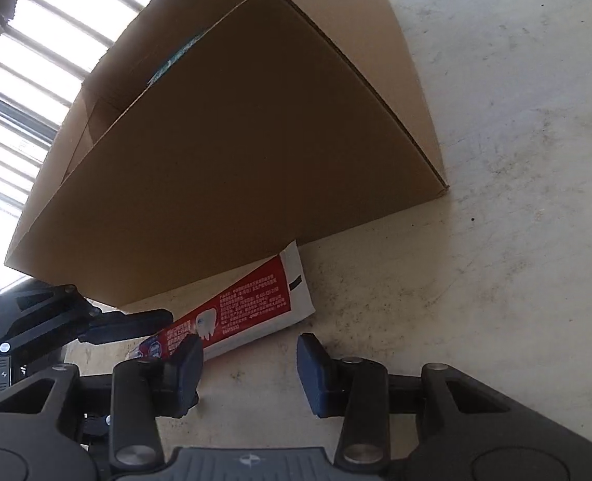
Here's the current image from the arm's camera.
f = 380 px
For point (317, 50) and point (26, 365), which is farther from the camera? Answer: point (26, 365)
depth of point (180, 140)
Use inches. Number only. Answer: 5.2
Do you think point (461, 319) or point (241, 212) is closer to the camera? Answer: point (461, 319)
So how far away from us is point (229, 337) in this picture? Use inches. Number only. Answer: 7.8
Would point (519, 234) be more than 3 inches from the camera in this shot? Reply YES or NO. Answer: YES
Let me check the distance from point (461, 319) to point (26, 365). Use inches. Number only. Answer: 10.3
